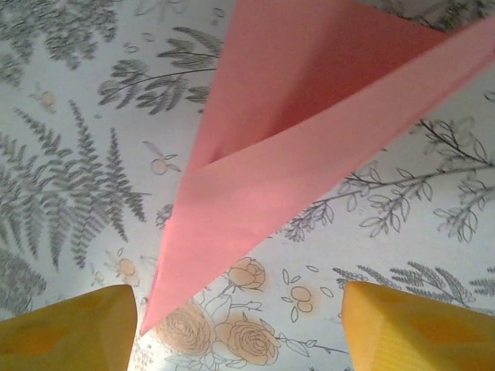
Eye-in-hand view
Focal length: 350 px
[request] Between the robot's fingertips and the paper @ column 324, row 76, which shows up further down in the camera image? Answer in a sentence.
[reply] The robot's fingertips are further down in the camera image.
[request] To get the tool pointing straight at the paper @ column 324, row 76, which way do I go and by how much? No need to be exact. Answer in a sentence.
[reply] Centering the claw on the paper means moving it 3 cm to the right and 5 cm up.
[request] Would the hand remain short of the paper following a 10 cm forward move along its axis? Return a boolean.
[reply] false
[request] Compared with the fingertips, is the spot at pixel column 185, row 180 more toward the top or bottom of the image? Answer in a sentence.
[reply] The spot at pixel column 185, row 180 is nearer the top of the image than the fingertips.
